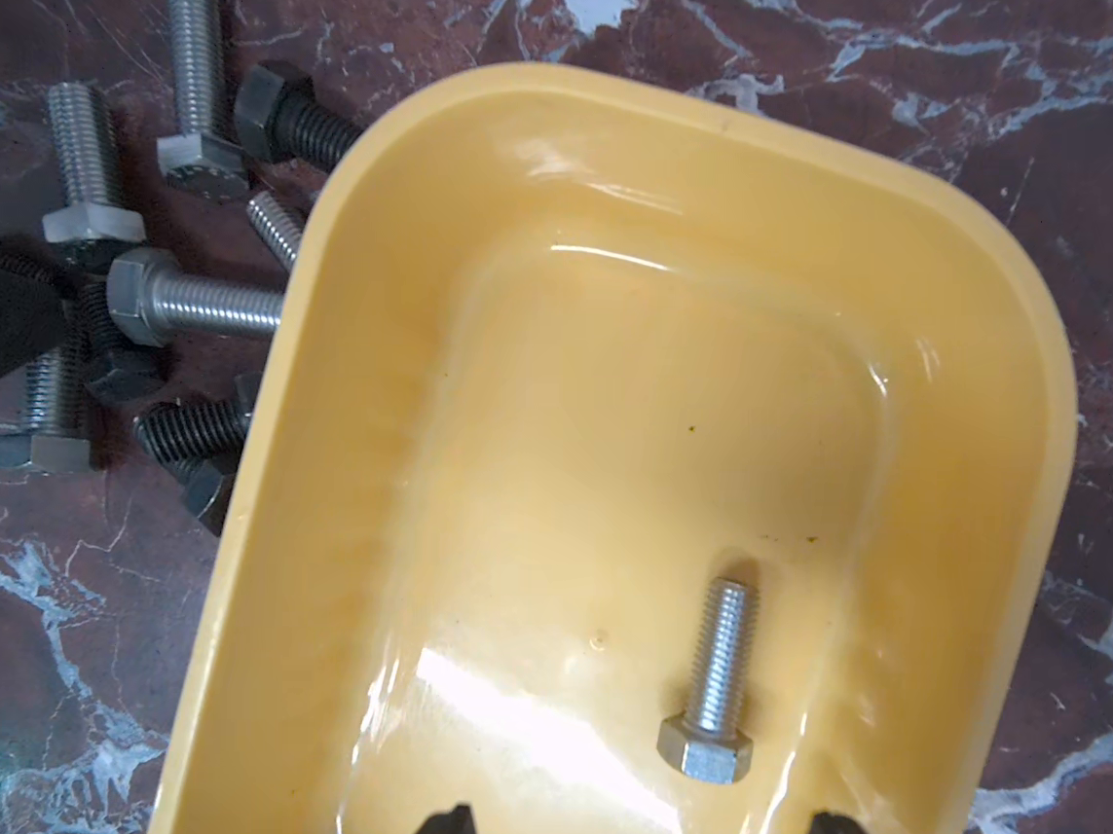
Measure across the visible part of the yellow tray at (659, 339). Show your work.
Physical size: about 16.4 cm
Edge pixels: (227, 523), (993, 726)
Size in the image = sqrt((993 - 227)^2 + (726 - 523)^2) = 792 px
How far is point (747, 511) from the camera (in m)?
0.197
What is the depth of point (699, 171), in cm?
15.0
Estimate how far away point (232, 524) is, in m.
0.140
